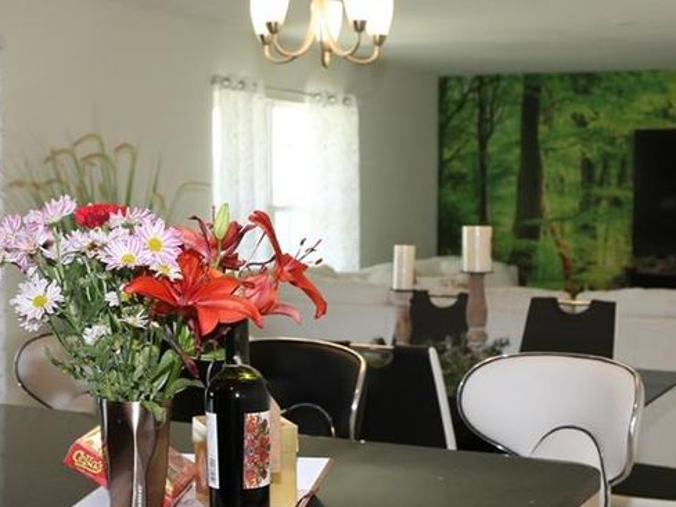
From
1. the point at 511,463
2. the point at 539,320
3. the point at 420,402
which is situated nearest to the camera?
the point at 511,463

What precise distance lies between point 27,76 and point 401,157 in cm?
476

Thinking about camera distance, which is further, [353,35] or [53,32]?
[353,35]

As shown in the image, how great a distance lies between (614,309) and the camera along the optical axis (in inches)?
163

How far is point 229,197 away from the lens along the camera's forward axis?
814cm

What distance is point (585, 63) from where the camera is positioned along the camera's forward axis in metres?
10.2

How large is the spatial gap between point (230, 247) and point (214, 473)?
0.28 metres

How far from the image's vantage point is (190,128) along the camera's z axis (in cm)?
788

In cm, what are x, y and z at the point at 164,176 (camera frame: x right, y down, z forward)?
(-104, -46, 758)

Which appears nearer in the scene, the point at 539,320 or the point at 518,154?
the point at 539,320

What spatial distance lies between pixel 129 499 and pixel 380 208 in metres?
9.05

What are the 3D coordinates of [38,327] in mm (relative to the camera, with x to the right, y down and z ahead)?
(-372, 92, 1565)

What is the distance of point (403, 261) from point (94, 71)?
11.7ft

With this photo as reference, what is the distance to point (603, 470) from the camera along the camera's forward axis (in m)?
2.93

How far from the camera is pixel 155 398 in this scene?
4.90ft

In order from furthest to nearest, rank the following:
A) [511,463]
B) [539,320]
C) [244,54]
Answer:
1. [244,54]
2. [539,320]
3. [511,463]

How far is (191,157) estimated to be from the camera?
7.86 metres

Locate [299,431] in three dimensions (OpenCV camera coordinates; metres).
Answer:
(-0.08, 0.39, 2.79)

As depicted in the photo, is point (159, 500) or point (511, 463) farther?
point (511, 463)

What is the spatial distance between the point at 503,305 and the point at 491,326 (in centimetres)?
12

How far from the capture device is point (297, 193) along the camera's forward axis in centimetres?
935

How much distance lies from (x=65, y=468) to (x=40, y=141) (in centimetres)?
495

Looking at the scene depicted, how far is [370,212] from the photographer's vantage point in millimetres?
10323
